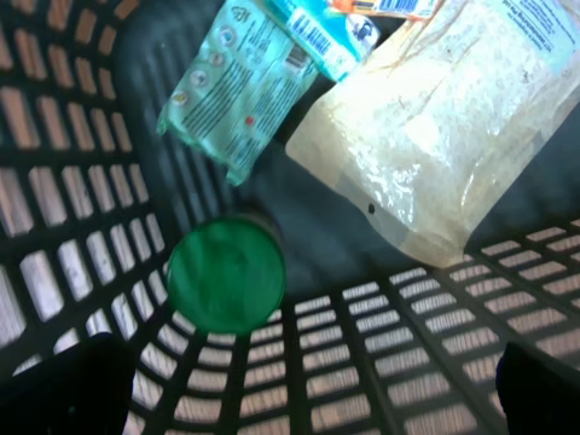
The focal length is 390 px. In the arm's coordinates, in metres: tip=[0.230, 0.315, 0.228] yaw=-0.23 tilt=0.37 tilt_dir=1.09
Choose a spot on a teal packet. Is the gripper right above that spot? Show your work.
Teal packet: pixel (251, 73)
Spot straight below the gripper: (287, 256)
Error right in the picture ≈ -0.022 m
Error up in the picture ≈ 0.114 m
Picture right, in the arm's axes = (cos(yaw), sin(yaw)) = (cos(-0.23), sin(-0.23)) = (0.974, -0.228)
Picture up, in the arm's axes = (-sin(yaw), cos(yaw)) = (0.228, 0.974)
Move = error right * picture right + error up * picture up = -0.022 * (0.974, -0.228) + 0.114 * (0.228, 0.974) = (0.005, 0.116) m
Target = tip + move = (0.230, 0.315) + (0.005, 0.116) = (0.235, 0.431) m
Distance to move = sqrt(0.005^2 + 0.116^2) = 0.116 m
Lined up (within 0.02 m)? 0.116 >= 0.02, so no
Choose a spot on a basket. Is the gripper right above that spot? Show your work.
Basket: pixel (65, 195)
Spot straight below the gripper: (287, 256)
Error right in the picture ≈ -0.107 m
Error up in the picture ≈ 0.035 m
Picture right, in the arm's axes = (cos(yaw), sin(yaw)) = (cos(-0.23), sin(-0.23)) = (0.974, -0.228)
Picture up, in the arm's axes = (-sin(yaw), cos(yaw)) = (0.228, 0.974)
Move = error right * picture right + error up * picture up = -0.107 * (0.974, -0.228) + 0.035 * (0.228, 0.974) = (-0.096, 0.058) m
Target = tip + move = (0.230, 0.315) + (-0.096, 0.058) = (0.134, 0.373) m
Distance to move = sqrt((-0.096)^2 + 0.058^2) = 0.112 m
Lined up (within 0.02 m)? 0.112 >= 0.02, so no
